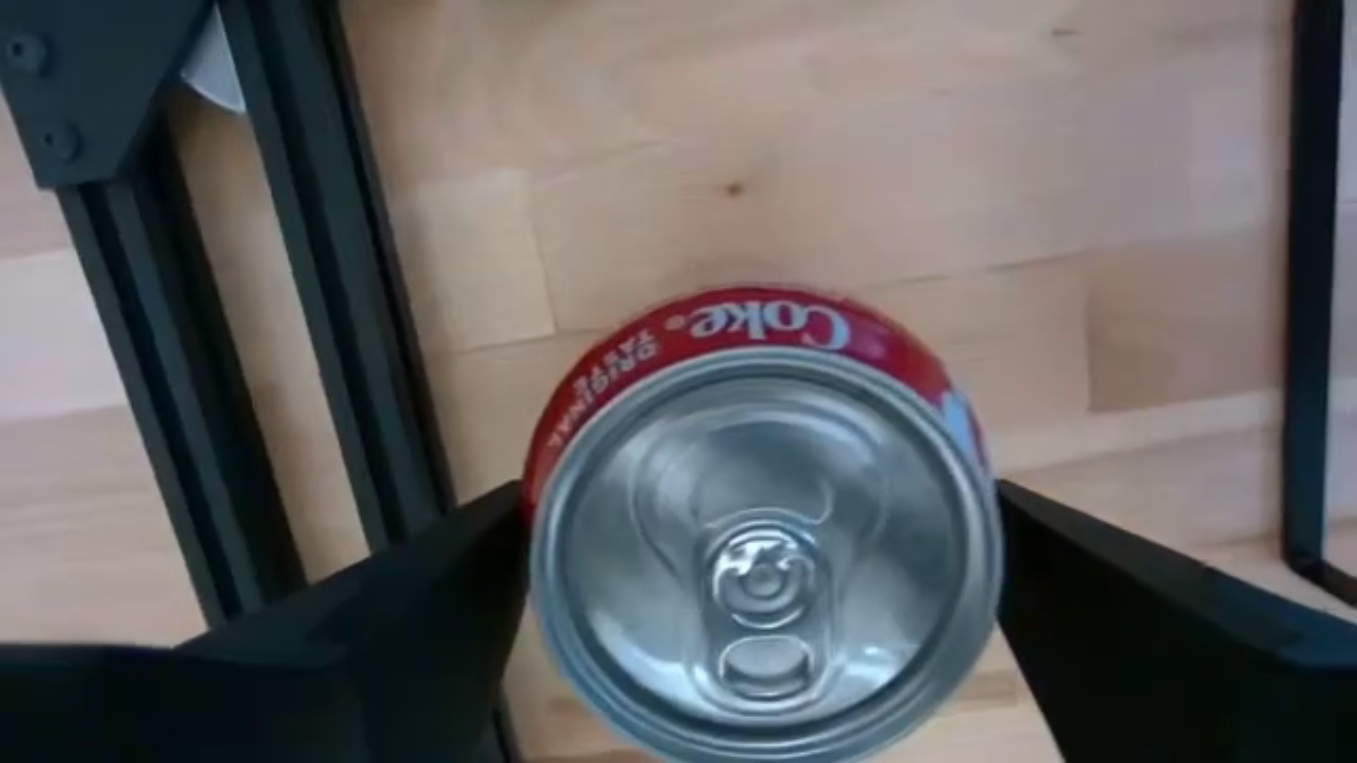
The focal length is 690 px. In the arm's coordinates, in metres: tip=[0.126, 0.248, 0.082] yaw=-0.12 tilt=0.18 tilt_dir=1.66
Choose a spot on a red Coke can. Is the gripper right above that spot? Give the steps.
Red Coke can: at (758, 539)
Spot straight below the gripper: (748, 508)
Error right in the image ~ 0.000 m
Error up in the image ~ 0.007 m, after correcting for the viewing angle (in raw pixels, the point is below the landing spot)
Image right, in the arm's axes = (cos(yaw), sin(yaw)) = (cos(-0.12), sin(-0.12)) = (0.993, -0.120)
Image up, in the arm's axes = (-sin(yaw), cos(yaw)) = (0.120, 0.993)
Move = error right * image right + error up * image up = 0.000 * (0.993, -0.120) + 0.007 * (0.120, 0.993) = (0.001, 0.007) m
Goal = tip + move = (0.126, 0.248) + (0.001, 0.007) = (0.127, 0.255) m
Length of the move = sqrt(0.001**2 + 0.007**2) = 0.007 m
Lined up (within 0.02 m)? 0.007 < 0.02, so yes
